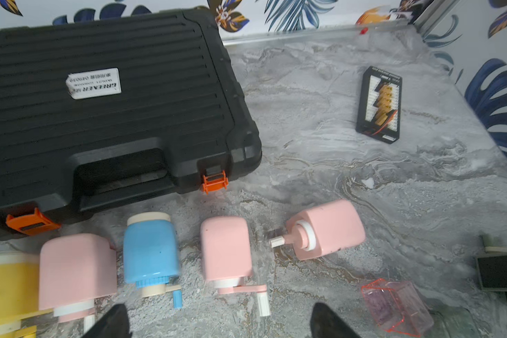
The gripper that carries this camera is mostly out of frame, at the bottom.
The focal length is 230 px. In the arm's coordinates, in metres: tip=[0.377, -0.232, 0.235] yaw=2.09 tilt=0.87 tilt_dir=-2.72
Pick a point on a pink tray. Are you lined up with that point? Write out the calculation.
Pink tray: at (396, 308)
Spot straight below the gripper: (201, 299)
Offset right in the picture ≈ 0.267 m
Offset up in the picture ≈ -0.013 m
Picture right, in the arm's axes = (cos(yaw), sin(yaw)) = (cos(2.09), sin(2.09)) = (-0.496, 0.868)
Picture up, in the arm's axes = (-sin(yaw), cos(yaw)) = (-0.868, -0.496)
Move = offset right × picture right + offset up × picture up = 0.267 × (-0.496, 0.868) + (-0.013) × (-0.868, -0.496) = (-0.121, 0.238) m
Target = tip + move = (0.377, -0.232) + (-0.121, 0.238) = (0.256, 0.006) m
Length of the move = √((-0.121)² + 0.238²) = 0.267 m
Lined up (within 0.02 m)? 0.267 ≥ 0.02, so no
